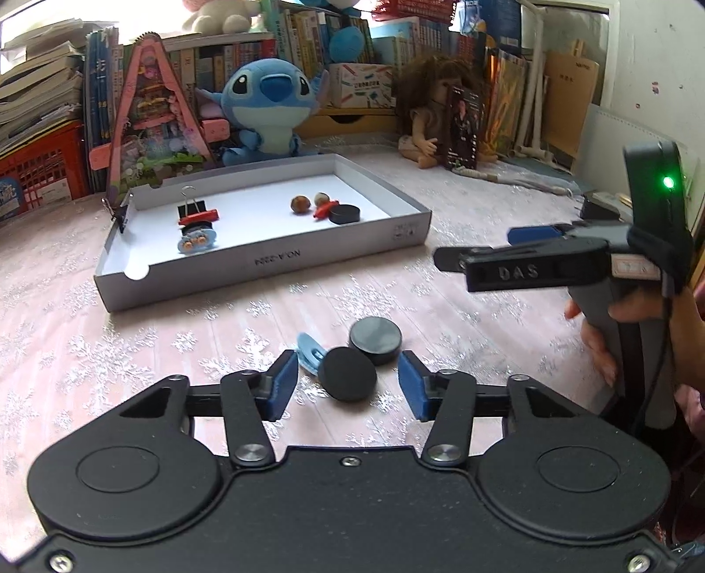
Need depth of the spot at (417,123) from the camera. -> The camera is 574 millimetres from the spot at (417,123).
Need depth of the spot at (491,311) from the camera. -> The camera is 243 millimetres from the spot at (491,311).
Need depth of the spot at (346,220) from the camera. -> The camera is 338 millimetres from the spot at (346,220).
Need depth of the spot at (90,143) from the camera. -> The camera is 387 millimetres from the spot at (90,143).
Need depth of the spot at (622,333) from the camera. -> The camera is 154 millimetres from the spot at (622,333).
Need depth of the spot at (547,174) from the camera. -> The camera is 611 millimetres from the spot at (547,174).
